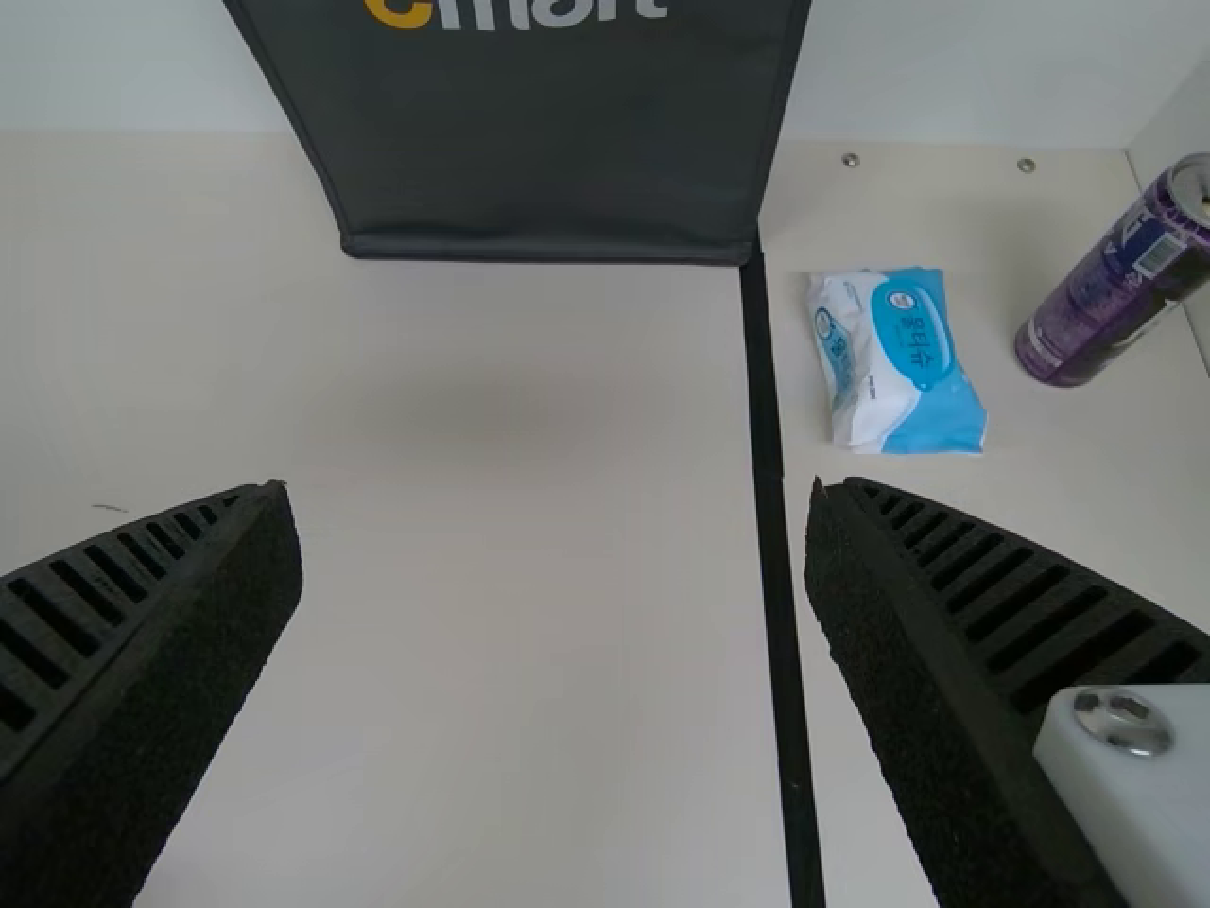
The true length of the wipes pack, not its pixel size, is 11.7 cm.
The wipes pack has a width of 7.7 cm.
